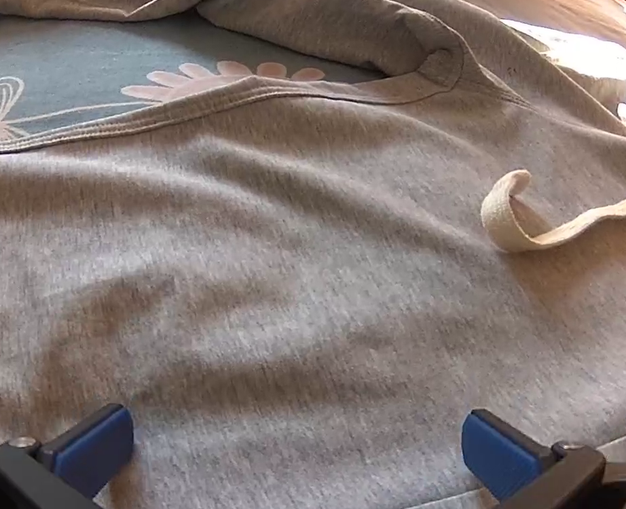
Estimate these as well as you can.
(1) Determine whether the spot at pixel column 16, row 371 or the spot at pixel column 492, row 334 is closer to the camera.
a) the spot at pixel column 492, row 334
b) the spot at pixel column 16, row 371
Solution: b
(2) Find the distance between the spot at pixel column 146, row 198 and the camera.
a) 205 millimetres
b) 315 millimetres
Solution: a
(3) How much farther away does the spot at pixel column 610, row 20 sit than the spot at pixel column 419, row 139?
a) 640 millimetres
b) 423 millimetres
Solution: b
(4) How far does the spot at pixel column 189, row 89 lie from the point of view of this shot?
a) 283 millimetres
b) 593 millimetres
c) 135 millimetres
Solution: a
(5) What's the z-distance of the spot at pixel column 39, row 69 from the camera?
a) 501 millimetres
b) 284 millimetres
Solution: b
